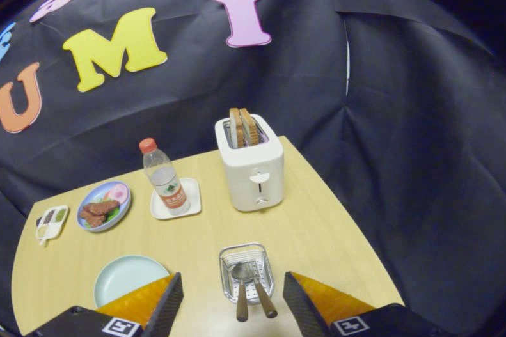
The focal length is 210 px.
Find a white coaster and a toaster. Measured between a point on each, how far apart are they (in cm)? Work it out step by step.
White coaster: pixel (160, 213), depth ≈ 50.4 cm
Toaster: pixel (254, 162), depth ≈ 37.1 cm
Offset across the image ≈ 25.9 cm
Depth offset = 50.4 - 37.1 = 13.3 cm
Distance = √(offset across the image² + depth offset²) = √(25.9² + 13.3²) = 29.1 cm
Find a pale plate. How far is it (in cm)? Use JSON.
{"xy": [132, 271], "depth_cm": 37.7}
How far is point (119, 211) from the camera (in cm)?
52.5
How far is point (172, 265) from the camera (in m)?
0.397
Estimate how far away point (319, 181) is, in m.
0.517
